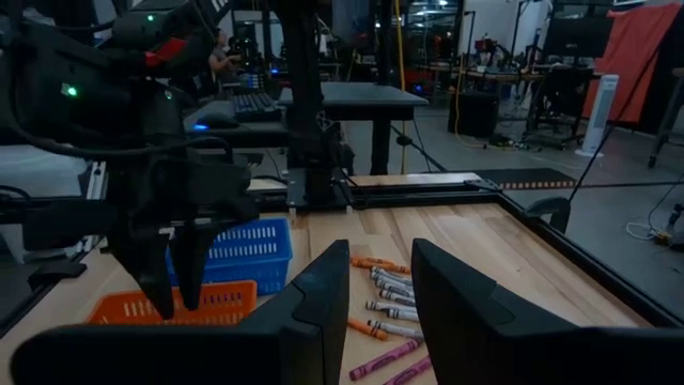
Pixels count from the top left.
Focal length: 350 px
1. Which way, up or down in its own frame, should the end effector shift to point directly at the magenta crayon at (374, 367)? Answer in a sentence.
In the gripper frame, the vertical direction toward the magenta crayon at (374, 367) is down.
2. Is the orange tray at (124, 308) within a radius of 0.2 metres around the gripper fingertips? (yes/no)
no
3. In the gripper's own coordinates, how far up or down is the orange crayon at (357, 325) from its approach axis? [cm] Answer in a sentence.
The up/down move of the end effector in its own frame that lines it up with the orange crayon at (357, 325) is 21.8 centimetres down.
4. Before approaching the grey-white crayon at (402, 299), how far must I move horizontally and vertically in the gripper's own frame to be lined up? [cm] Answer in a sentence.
The sideways and vertical offset from the gripper's axis to the grey-white crayon at (402, 299) is 5.9 centimetres right and 22.0 centimetres down.
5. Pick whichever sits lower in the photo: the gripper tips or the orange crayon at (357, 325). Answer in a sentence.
The orange crayon at (357, 325) is lower in the photo.
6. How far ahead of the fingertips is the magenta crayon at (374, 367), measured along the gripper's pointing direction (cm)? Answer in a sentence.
The approach-axis offset between the TCP and the magenta crayon at (374, 367) is 16.3 centimetres.
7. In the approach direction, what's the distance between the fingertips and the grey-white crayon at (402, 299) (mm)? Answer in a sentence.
The along-axis distance from the fingertips to the grey-white crayon at (402, 299) works out to 263 millimetres.
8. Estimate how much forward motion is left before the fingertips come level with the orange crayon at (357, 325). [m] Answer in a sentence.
The axial distance from the jaws to the orange crayon at (357, 325) is 0.216 metres.
